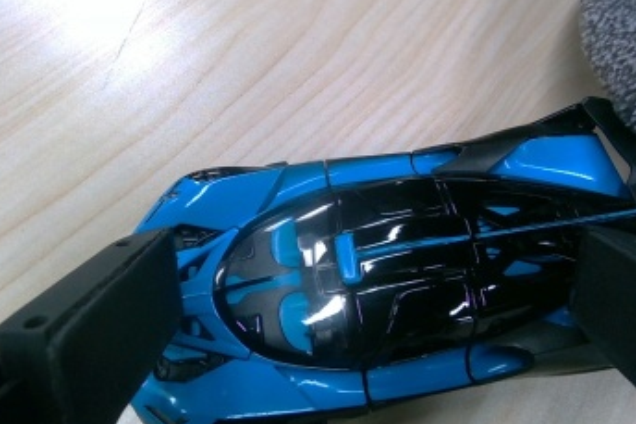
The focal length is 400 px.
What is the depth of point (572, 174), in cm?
10.5
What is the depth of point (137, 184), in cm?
13.3
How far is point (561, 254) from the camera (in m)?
0.092
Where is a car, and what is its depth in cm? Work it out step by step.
Location: (376, 267)
Endpoints: (372, 155), (413, 396)
Size in the image = √((413 − 372)² + (396 − 155)²) = 244 px
Real size ≈ 6.1 cm
Distance from the camera = focal length × real size / size in the image = 400 × 6.1 / 244 = 10.0 cm
